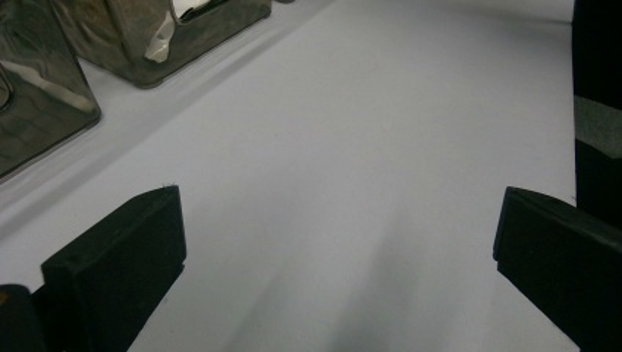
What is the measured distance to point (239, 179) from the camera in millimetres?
172

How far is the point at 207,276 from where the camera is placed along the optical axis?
138 millimetres

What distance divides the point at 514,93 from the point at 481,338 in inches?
7.98

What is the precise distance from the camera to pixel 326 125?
207 millimetres

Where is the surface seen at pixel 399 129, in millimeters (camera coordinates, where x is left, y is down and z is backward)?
(-59, -31, -212)

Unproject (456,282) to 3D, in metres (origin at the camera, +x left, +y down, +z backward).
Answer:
(-0.068, 0.050, -0.148)

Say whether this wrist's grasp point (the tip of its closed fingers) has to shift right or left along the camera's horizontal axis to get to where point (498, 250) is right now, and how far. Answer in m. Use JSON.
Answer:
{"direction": "right", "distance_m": 0.041}

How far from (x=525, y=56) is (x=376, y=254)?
0.875 ft

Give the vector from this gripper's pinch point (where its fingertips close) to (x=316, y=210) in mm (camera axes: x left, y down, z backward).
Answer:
(7, 10, -52)

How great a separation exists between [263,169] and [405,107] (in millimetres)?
115

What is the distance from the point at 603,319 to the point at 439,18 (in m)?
0.337

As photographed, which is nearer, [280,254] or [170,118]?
[280,254]

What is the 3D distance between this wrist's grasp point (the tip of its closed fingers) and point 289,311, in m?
0.056

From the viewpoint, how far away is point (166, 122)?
19.3 cm

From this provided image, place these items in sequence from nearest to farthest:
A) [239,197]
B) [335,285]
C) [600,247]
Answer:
[600,247], [335,285], [239,197]

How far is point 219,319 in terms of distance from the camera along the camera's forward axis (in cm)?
12.8

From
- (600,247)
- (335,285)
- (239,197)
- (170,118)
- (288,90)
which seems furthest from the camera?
(288,90)

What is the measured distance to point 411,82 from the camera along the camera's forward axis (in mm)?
247

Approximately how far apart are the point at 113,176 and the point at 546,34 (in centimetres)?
41.3

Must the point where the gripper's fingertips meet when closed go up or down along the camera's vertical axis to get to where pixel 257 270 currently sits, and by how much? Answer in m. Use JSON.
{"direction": "down", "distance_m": 0.035}

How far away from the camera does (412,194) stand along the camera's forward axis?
0.178 m

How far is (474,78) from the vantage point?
10.31 inches

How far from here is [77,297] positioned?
51 mm

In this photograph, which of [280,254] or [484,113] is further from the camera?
[484,113]

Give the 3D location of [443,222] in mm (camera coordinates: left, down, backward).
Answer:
(-70, 24, -169)

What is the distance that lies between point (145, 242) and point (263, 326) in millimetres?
78
